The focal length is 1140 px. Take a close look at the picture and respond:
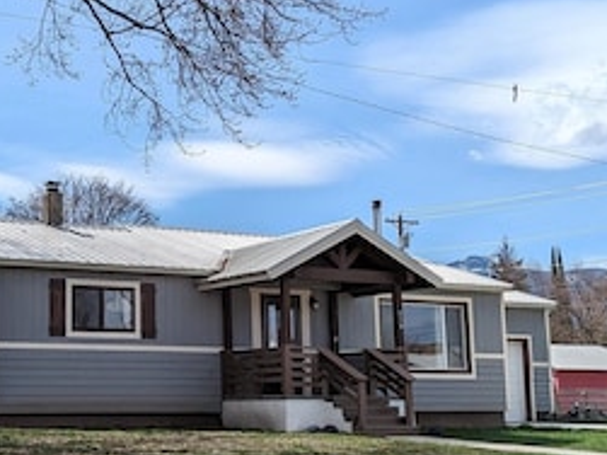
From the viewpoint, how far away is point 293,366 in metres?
21.2

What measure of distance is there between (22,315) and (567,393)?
106 ft

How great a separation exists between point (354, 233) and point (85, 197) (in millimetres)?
30193

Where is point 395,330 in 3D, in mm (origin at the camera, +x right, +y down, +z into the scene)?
(1793, 2053, 23233)

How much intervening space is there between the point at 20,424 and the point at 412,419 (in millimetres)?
7506

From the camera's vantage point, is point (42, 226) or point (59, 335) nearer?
point (59, 335)

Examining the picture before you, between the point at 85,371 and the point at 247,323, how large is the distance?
12.1 feet

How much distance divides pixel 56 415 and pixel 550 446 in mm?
8717

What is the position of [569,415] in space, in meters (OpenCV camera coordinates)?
(8.75, 6.26, 39.64)

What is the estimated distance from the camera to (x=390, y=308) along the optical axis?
25.6m

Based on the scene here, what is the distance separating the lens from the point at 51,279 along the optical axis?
2100 centimetres

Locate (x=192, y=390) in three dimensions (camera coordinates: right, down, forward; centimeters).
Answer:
(-220, 323, 2245)

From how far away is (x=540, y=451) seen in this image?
60.0ft

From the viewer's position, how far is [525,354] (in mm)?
30751

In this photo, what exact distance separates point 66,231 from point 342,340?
639cm

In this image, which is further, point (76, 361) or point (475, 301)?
point (475, 301)

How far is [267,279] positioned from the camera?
21.1 m

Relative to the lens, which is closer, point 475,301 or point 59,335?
point 59,335

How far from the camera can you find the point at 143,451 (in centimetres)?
1527

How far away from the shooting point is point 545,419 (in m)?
31.8

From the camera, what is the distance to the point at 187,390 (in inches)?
881
